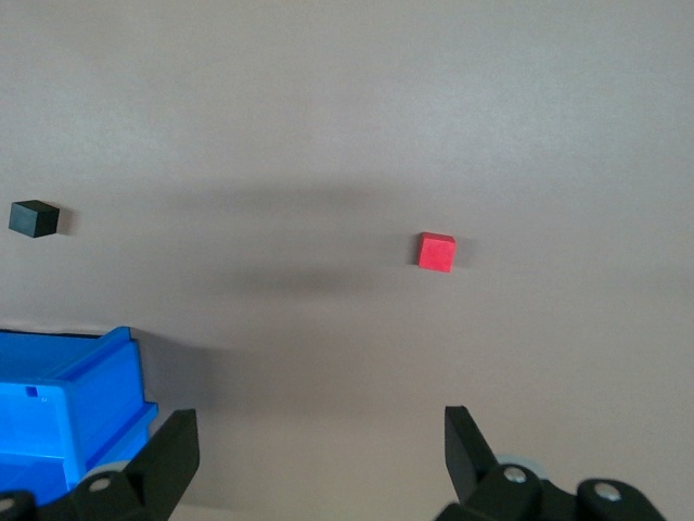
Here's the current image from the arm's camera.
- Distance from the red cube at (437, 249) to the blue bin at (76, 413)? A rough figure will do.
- 43 cm
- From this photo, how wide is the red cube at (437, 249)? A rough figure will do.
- 4 cm
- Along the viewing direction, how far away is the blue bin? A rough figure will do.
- 44 cm
